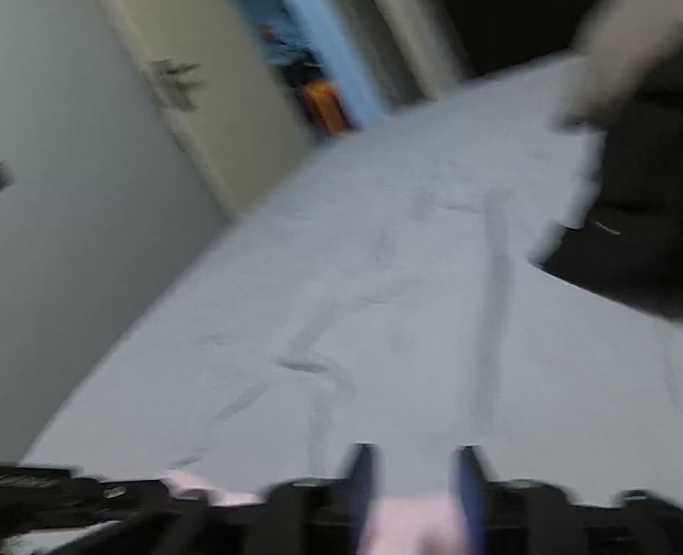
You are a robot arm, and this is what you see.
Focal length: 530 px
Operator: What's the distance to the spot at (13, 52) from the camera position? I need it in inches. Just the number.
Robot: 62
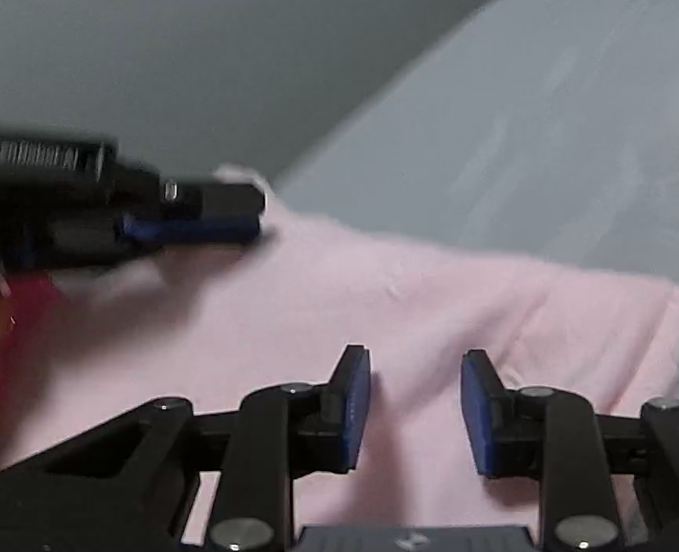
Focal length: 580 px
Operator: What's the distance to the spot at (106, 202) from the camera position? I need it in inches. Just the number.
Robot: 8
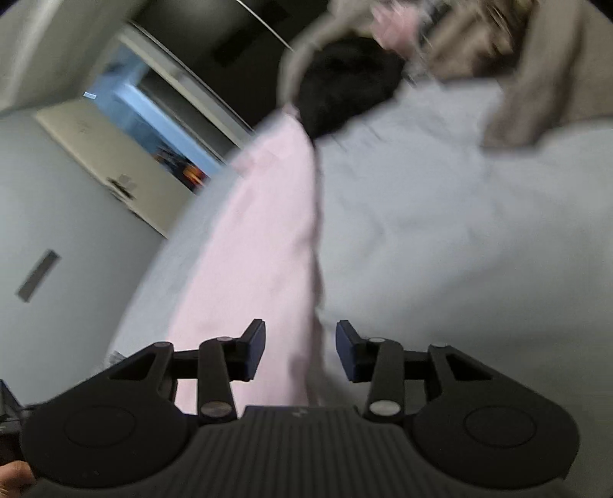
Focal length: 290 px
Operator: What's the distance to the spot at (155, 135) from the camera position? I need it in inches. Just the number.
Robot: 132
